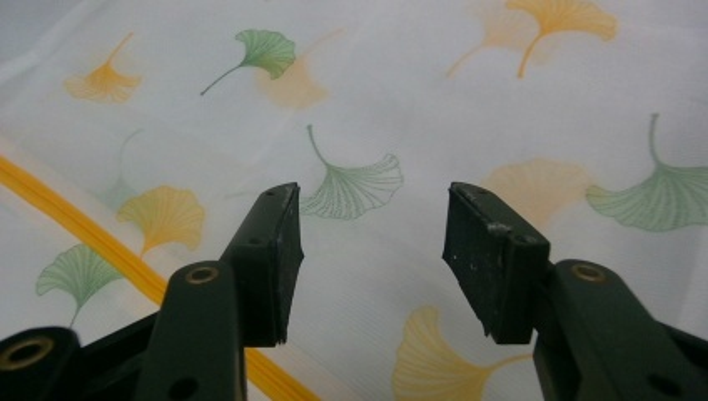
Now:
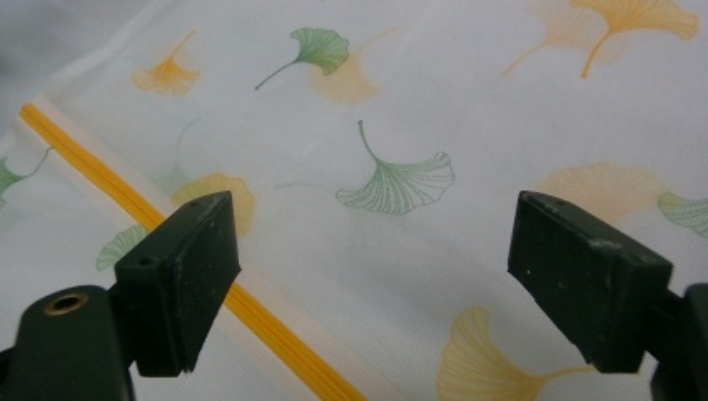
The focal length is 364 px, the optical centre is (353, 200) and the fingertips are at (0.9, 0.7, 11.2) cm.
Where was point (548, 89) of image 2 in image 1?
[488, 89]
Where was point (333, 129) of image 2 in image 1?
[282, 134]
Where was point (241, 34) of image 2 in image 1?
[183, 36]
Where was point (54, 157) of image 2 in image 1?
out of view
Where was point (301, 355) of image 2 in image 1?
[259, 365]
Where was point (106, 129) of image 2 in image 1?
[38, 142]
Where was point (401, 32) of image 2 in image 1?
[347, 34]
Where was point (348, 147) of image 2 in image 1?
[298, 153]
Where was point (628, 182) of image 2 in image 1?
[560, 177]
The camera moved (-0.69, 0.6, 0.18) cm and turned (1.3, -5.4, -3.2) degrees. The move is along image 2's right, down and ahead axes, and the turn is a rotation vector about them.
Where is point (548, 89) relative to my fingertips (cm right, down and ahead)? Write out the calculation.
Match in image 1: (488, 89)
Lens distortion: small, but the point shifts too little to triangulate reliably
Depth by eye: about 17.4 cm
Right of the camera = (x - centre x) * depth / focal length = (548 - 353) * 17.4 / 364 = 9.3 cm
Down from the camera = (y - centre y) * depth / focal length = (89 - 200) * 17.4 / 364 = -5.3 cm
From the fingertips = (right, down, depth) - fingertips = (9.3, -5.3, 17.4) - (0.9, 0.7, 11.2) = (8.4, -6.0, 6.2) cm
If I closed now, would that point be between the fingertips? no
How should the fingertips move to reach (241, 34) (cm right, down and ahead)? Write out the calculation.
Match in image 1: (183, 36)
Lens distortion: small
Without the rotation = (183, 36) rotated by (-1.3, 5.4, 3.2) degrees = (233, 44)
Disparity in y = 44 - 34 = 10 px
Pixels from centre = 44 - 200 = -156 px
Depth = (focal length * move down - pixels from centre * move ahead) / disparity = (364 * 0.6 - (-156) * 0.18) / 10 = (218.4 - (-28.08)) / 10 = 246.48 / 10 = 24.6 cm
Right of the camera = (x - centre x) * depth / focal length = (241 - 353) * 24.6 / 364 = -7.6 cm
Down from the camera = (y - centre y) * depth / focal length = (34 - 200) * 24.6 / 364 = -11.2 cm
From the fingertips = (right, down, depth) - fingertips = (-7.6, -11.2, 24.6) - (0.9, 0.7, 11.2) = (-8.5, -11.9, 13.4) cm
If I closed now, would that point be between the fingertips? no
